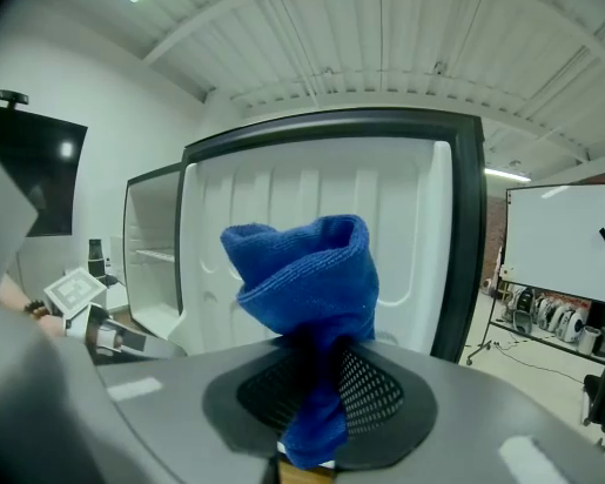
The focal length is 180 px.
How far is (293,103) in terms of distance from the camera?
6.837ft

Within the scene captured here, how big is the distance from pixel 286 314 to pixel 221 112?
2.86 meters

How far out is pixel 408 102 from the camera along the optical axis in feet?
5.15

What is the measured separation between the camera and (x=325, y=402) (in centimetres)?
8.8

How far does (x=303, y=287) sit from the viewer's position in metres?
0.08

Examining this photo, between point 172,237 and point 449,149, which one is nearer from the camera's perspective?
point 449,149

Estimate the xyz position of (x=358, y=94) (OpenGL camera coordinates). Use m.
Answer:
(0.636, 1.832, -1.754)

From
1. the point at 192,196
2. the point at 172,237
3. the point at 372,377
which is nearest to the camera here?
the point at 372,377

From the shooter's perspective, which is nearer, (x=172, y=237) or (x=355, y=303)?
(x=355, y=303)

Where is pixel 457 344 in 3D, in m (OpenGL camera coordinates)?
(0.136, -0.093, -0.108)

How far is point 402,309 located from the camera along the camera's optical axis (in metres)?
0.14

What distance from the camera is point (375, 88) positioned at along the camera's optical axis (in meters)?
1.63

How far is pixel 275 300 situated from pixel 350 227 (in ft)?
0.17

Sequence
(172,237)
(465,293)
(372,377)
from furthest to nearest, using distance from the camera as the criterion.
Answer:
(172,237)
(465,293)
(372,377)

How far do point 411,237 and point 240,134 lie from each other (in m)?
0.23

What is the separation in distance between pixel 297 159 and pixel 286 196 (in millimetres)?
43

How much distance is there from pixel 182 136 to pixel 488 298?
15.618 feet

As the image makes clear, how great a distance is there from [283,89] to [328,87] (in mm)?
578

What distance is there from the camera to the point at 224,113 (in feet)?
6.84

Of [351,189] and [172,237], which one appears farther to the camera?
[172,237]

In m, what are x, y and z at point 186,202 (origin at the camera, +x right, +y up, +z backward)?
(-0.175, 0.059, -0.244)

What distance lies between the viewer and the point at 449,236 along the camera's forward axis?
113mm

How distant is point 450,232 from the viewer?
0.11 metres
